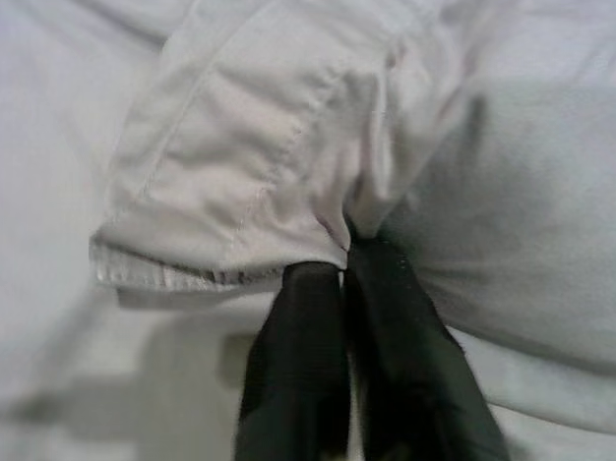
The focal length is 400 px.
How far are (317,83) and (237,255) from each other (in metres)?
0.043

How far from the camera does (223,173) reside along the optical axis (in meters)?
0.093

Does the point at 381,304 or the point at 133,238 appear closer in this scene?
the point at 381,304

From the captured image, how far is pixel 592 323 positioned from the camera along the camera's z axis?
3.07 inches

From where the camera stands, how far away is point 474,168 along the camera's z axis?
0.251ft

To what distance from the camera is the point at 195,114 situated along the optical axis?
0.094m

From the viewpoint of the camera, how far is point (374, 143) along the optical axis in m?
0.085

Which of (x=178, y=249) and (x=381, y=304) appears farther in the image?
(x=178, y=249)

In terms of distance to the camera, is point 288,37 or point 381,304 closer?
point 381,304

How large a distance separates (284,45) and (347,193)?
1.50 inches

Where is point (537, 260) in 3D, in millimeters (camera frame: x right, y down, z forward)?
(46, 6, 78)

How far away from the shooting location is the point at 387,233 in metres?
0.097

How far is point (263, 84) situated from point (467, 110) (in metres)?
0.045

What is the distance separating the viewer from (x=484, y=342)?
0.090 metres

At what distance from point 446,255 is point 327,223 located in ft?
0.090

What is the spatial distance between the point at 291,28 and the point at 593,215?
0.077 meters

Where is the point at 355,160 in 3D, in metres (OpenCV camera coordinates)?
(0.011, -0.016, 0.088)

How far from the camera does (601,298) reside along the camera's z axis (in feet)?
0.245

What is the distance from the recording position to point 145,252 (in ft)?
0.322

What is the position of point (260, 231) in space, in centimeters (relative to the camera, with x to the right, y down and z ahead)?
(-1.1, 0.0, 9.2)

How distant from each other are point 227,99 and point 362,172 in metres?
0.036
